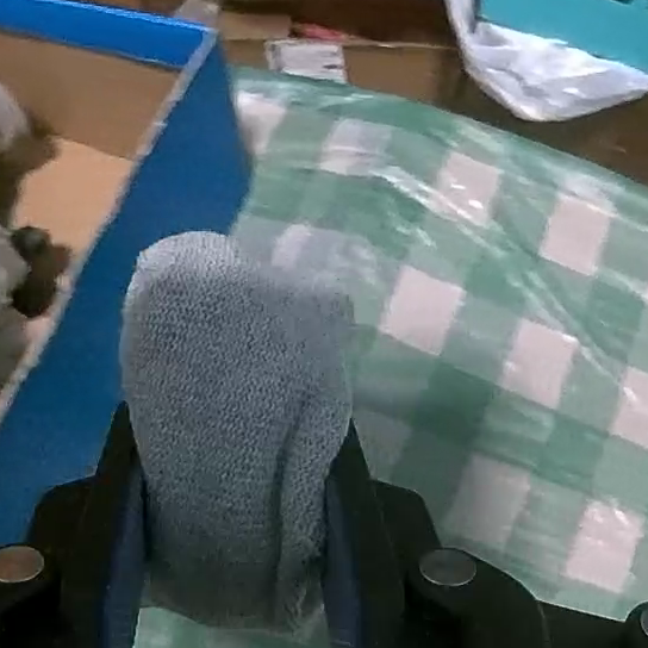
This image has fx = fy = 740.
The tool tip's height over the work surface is 18.3 centimetres.
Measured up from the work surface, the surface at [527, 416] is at 0.0 centimetres.
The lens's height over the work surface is 31.5 centimetres.
